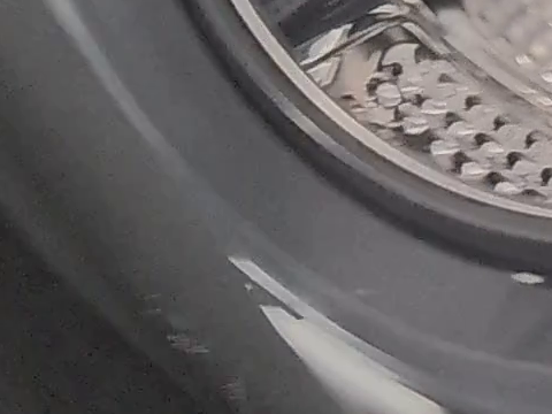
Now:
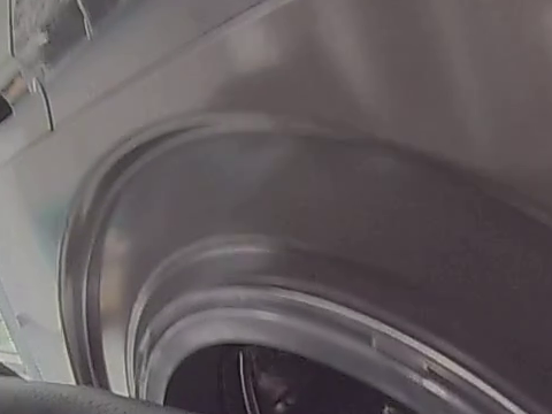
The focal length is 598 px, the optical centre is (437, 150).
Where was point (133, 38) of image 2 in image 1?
out of view
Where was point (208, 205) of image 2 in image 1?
out of view
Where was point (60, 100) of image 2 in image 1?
out of view
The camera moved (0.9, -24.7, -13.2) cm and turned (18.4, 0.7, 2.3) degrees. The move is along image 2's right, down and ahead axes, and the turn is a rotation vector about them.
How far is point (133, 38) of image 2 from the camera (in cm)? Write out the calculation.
Same point in image 1: out of view, so can't triangulate
Depth by eye ≈ 20.3 cm
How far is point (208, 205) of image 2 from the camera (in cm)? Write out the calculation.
Same point in image 1: out of view, so can't triangulate
Depth by eye ≈ 21.9 cm
